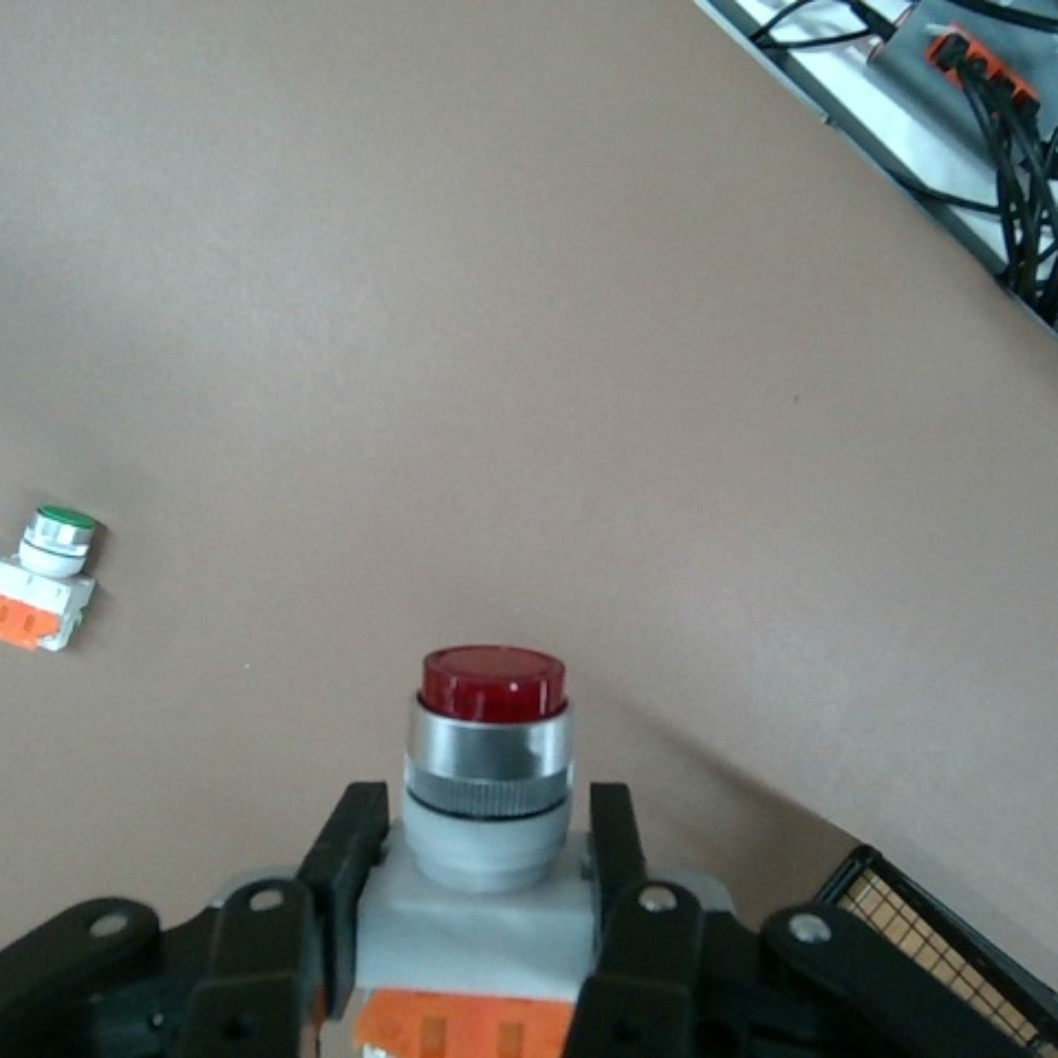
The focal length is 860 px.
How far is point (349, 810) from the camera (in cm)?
14.7
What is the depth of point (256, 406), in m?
0.42
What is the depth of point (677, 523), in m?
0.45
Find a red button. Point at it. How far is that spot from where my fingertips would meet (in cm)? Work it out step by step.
Where the fingertips would meet: at (484, 861), depth: about 16.4 cm
Red button: at (490, 684), depth: about 13.5 cm
Ahead = object depth - fingertip depth = 13.5 - 16.4 = -2.9 cm
Right of the fingertips: about 0.3 cm
Down from the fingertips: about -3.9 cm
Total distance = sqrt(ahead^2 + right^2 + down^2) = sqrt((-2.9)^2 + 0.3^2 + (-3.9)^2) = 4.9 cm
